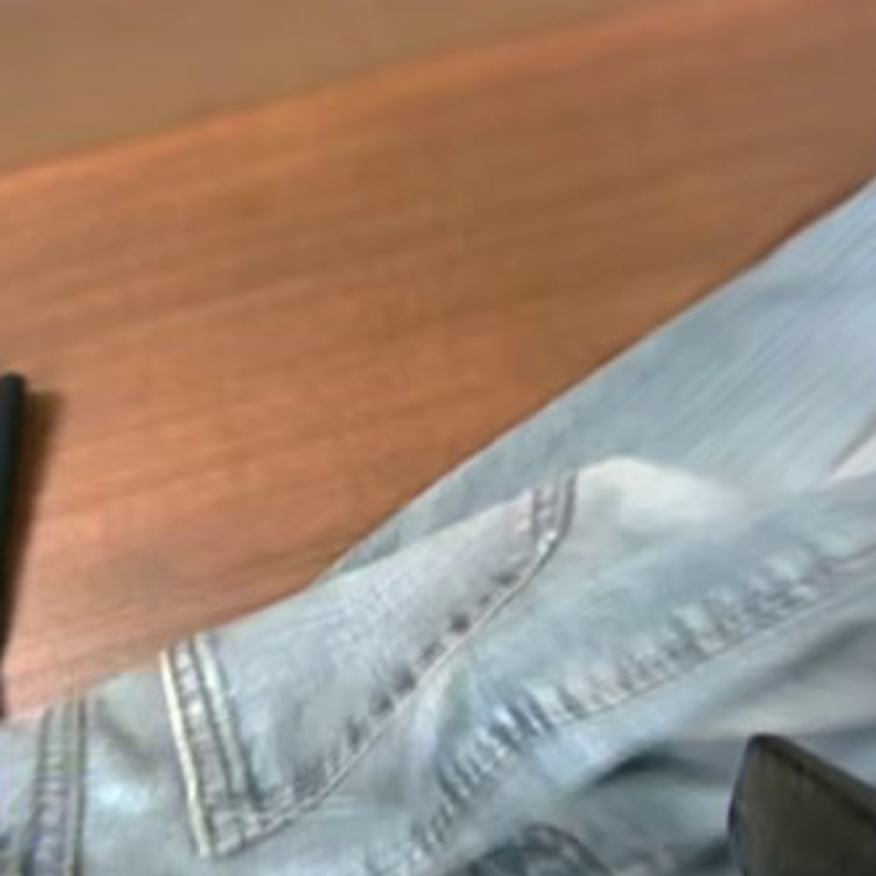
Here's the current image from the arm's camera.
whats the distance gripper tips -> the denim
(in inches) No need to be exact. Answer in JSON.
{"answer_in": 6}
